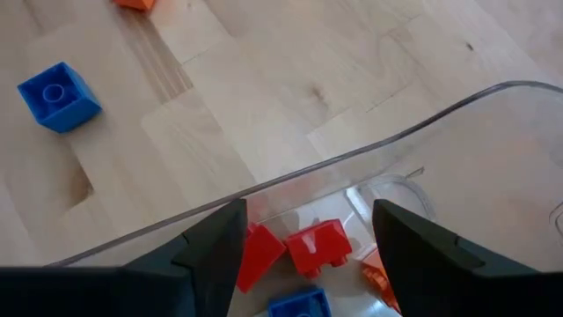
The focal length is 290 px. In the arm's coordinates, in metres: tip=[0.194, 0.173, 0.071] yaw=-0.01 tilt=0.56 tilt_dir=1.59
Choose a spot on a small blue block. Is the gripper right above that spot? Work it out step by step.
Small blue block: at (63, 104)
Spot straight below the gripper: (301, 213)
Error right in the image ≈ -0.156 m
Error up in the image ≈ 0.068 m
Image right, in the arm's axes = (cos(yaw), sin(yaw)) = (cos(-0.01), sin(-0.01)) = (1.000, -0.010)
Image up, in the arm's axes = (-sin(yaw), cos(yaw)) = (0.010, 1.000)
Move = error right × image right + error up × image up = -0.156 × (1.000, -0.010) + 0.068 × (0.010, 1.000) = (-0.155, 0.070) m
Goal = tip + move = (0.194, 0.173) + (-0.155, 0.070) = (0.039, 0.243) m
Length of the move = √((-0.155)² + 0.070²) = 0.170 m
Lined up (within 0.02 m)? 0.170 ≥ 0.02, so no
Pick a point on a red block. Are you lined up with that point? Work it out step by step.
Red block: at (319, 246)
Spot straight below the gripper: (301, 213)
Error right in the image ≈ 0.009 m
Error up in the image ≈ -0.019 m
Image right, in the arm's axes = (cos(yaw), sin(yaw)) = (cos(-0.01), sin(-0.01)) = (1.000, -0.010)
Image up, in the arm's axes = (-sin(yaw), cos(yaw)) = (0.010, 1.000)
Move = error right × image right + error up × image up = 0.009 × (1.000, -0.010) + (-0.019) × (0.010, 1.000) = (0.009, -0.019) m
Goal = tip + move = (0.194, 0.173) + (0.009, -0.019) = (0.203, 0.154) m
Length of the move = √(0.009² + (-0.019)²) = 0.021 m
Lined up (within 0.02 m)? 0.021 ≥ 0.02, so no
